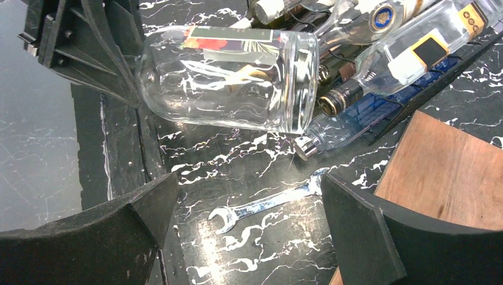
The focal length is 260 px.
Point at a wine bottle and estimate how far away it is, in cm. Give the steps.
Location: (400, 57)
Edges: (395, 31), (423, 74)
Size in the image = √((423 - 395)² + (74 - 31)²) = 51 px
True size ≈ 6.3 cm
Depth = focal length × true size / size in the image = 260 × 6.3 / 51 = 32.1 cm
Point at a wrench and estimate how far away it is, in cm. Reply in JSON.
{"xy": [231, 214], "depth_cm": 42.5}
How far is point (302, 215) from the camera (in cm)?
42.0
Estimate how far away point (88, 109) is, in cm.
51.8
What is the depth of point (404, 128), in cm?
46.0
